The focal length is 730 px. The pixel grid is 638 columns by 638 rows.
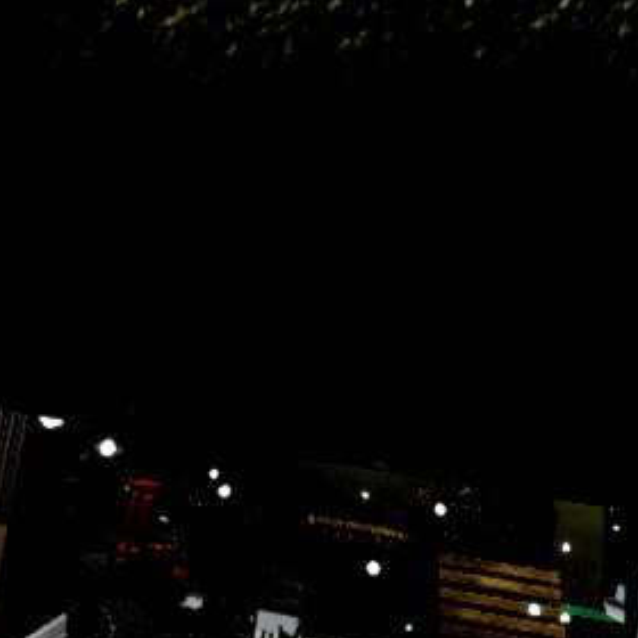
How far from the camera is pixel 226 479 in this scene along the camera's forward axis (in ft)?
64.1

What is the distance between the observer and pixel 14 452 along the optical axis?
858cm

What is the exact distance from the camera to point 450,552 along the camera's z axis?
1425 centimetres

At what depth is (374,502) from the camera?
1968cm
